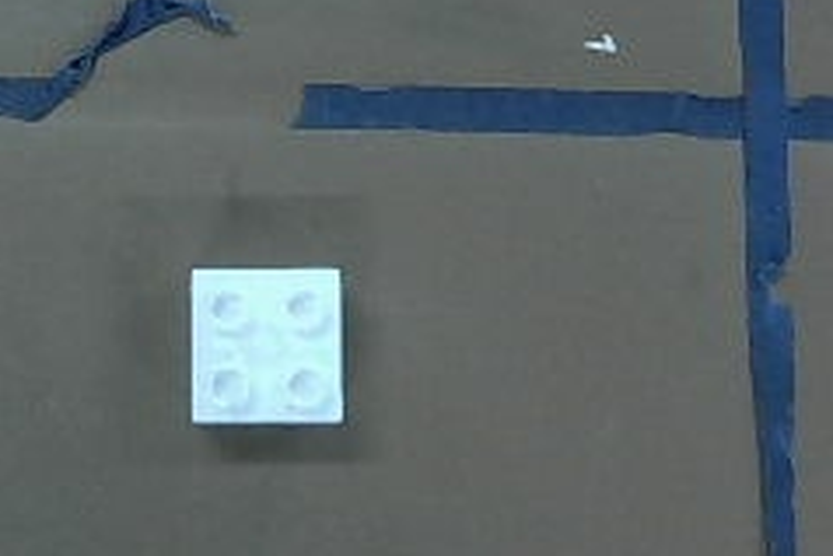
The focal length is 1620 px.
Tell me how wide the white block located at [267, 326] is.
0.031 m
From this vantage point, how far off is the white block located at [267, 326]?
0.337 m
